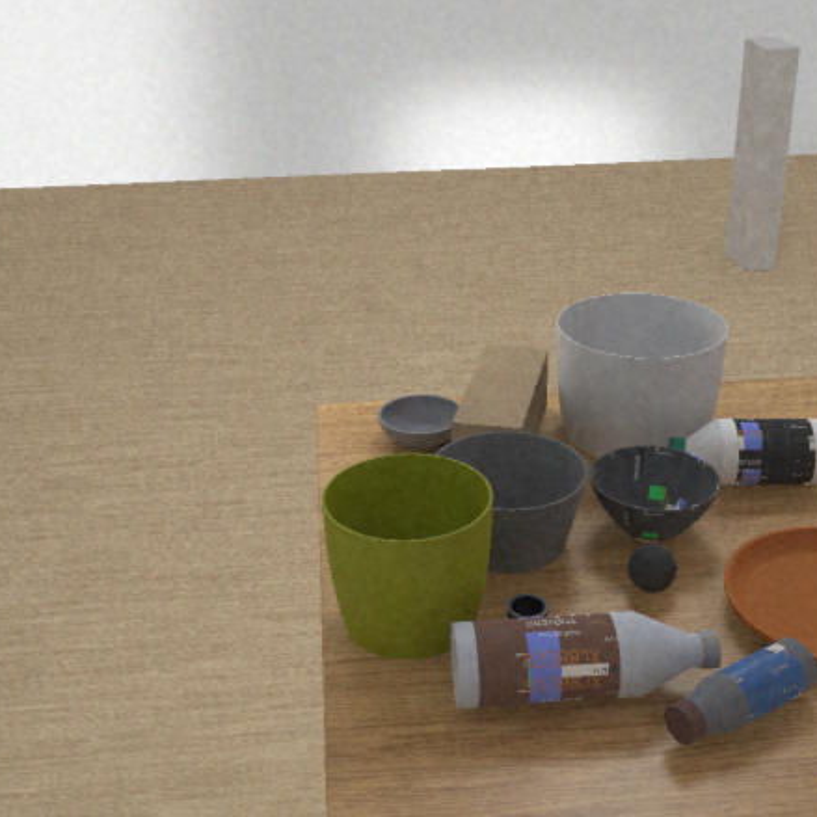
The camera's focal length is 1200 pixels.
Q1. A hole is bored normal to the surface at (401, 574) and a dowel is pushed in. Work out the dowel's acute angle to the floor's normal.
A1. 87°

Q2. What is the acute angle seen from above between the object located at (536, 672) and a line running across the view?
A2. 4°

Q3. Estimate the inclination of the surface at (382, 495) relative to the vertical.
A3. 3°

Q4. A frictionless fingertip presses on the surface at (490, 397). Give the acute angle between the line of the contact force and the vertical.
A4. 0°

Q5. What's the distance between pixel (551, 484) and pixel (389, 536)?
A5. 18.4 centimetres

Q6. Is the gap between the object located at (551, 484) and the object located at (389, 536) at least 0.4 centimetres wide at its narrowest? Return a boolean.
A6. true

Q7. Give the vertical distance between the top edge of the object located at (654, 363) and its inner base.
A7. 12.6 centimetres

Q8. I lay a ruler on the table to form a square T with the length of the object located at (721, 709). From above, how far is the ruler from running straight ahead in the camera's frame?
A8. 32°

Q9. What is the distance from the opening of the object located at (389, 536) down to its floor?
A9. 11.7 centimetres

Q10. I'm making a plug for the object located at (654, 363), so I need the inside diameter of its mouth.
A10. 17.8 centimetres

